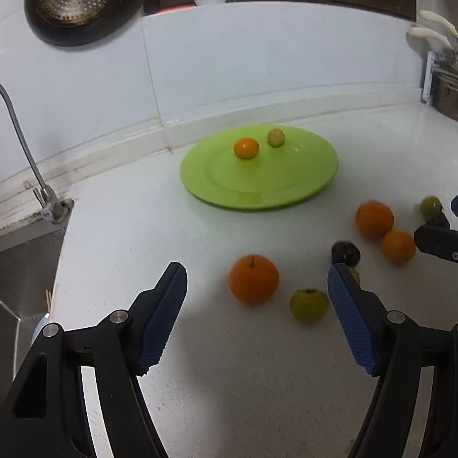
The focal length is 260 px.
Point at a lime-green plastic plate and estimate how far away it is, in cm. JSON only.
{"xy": [281, 176], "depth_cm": 33.2}
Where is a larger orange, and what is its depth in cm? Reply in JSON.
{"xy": [252, 276], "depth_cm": 18.4}
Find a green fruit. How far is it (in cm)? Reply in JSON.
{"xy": [309, 306], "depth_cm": 17.0}
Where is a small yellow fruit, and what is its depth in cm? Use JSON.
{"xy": [275, 137], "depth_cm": 38.6}
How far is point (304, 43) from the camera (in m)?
0.425
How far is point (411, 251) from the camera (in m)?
0.199
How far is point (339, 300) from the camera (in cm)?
9.6
